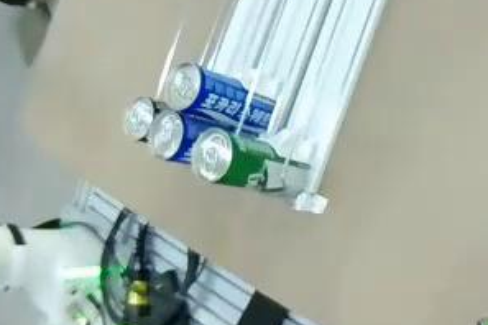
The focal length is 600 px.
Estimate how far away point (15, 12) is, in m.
2.98
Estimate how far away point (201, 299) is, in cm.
92.0
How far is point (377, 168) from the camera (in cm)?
62.2
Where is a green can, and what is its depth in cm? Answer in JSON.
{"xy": [225, 158], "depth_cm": 54.8}
